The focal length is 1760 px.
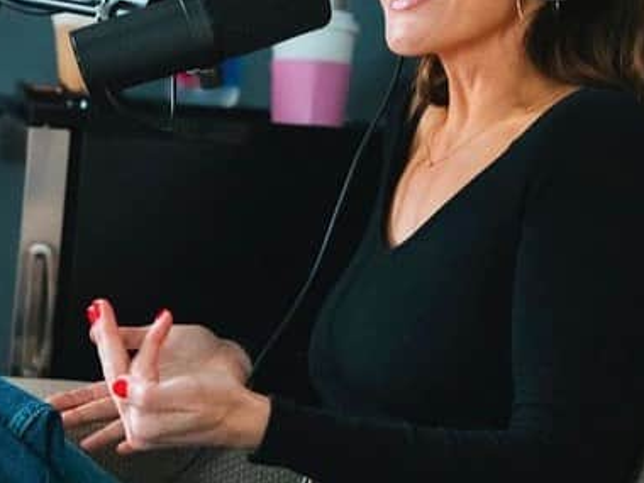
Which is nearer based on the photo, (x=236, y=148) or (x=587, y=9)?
(x=587, y=9)

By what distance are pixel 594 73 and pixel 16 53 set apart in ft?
3.92

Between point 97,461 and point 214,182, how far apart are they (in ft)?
1.37

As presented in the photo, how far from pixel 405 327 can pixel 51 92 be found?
65 cm

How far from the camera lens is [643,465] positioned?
134cm

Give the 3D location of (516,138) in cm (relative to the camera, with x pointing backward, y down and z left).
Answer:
(-142, -8, -16)

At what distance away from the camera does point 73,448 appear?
1414mm

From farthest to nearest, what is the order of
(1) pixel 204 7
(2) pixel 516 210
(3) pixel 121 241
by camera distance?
1. (3) pixel 121 241
2. (2) pixel 516 210
3. (1) pixel 204 7

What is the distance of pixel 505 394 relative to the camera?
135cm

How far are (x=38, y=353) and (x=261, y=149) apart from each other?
33cm

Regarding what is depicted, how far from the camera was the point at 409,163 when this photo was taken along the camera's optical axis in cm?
164

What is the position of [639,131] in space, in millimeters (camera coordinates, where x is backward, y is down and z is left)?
(-1330, -83, -237)

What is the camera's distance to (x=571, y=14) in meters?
1.49

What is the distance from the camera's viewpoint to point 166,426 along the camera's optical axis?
1175 mm

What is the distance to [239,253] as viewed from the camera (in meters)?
1.88

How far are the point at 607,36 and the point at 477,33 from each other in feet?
0.35

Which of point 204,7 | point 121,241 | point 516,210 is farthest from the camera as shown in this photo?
point 121,241

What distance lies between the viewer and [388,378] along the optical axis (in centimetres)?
139

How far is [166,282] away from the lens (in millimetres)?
1853

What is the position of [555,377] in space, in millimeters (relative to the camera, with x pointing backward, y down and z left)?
(-1252, 95, -163)

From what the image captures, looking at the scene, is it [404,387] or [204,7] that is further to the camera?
[404,387]

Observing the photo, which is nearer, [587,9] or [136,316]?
[587,9]

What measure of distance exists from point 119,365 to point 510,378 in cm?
30
